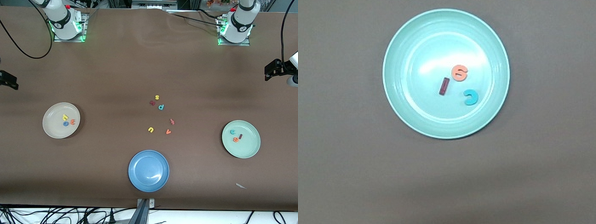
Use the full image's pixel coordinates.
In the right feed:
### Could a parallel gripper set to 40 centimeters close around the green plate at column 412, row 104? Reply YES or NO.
YES

